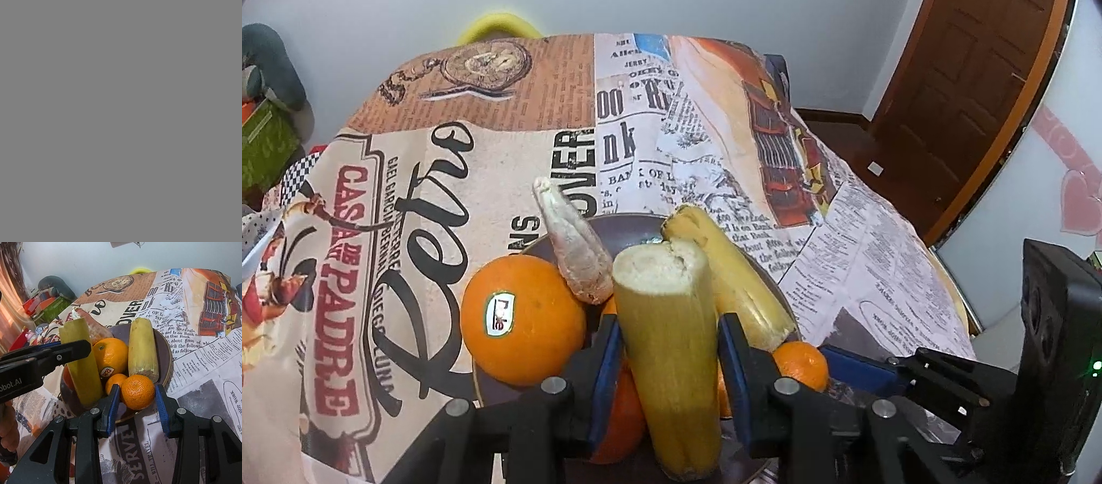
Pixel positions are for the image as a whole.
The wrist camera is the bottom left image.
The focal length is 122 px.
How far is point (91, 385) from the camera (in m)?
0.137
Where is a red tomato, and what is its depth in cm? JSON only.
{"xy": [67, 378], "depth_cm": 15.9}
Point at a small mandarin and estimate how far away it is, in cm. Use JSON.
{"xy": [137, 392], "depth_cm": 10.9}
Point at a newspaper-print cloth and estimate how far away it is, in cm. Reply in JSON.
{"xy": [228, 366], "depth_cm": 13.7}
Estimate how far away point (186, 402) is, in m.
0.134
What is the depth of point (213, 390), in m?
0.129
